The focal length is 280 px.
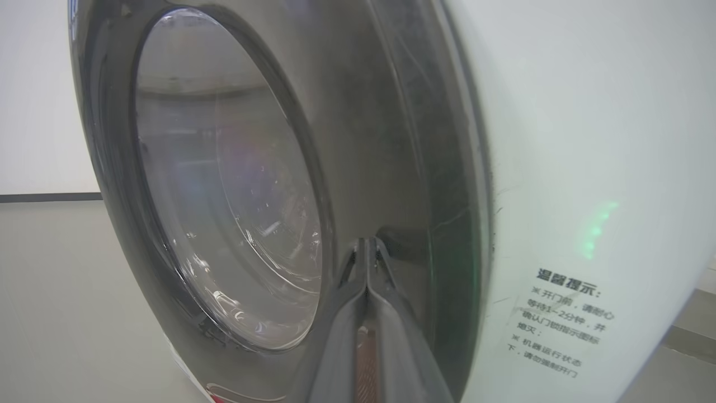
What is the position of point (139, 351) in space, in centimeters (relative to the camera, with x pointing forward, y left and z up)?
(58.0, 48.3, -33.6)

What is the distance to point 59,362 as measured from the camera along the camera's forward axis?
530mm

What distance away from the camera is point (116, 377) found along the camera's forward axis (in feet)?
1.698

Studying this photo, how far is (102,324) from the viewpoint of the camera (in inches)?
24.73

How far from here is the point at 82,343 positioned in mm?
581

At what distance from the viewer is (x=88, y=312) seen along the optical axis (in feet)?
2.144

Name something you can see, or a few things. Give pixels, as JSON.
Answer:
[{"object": "text sticker", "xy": [565, 319]}]

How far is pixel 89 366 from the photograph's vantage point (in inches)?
20.95

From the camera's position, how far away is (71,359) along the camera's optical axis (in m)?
0.542

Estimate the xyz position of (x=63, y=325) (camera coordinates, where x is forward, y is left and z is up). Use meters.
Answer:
(0.620, 0.714, -0.305)

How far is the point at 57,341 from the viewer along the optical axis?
0.576m
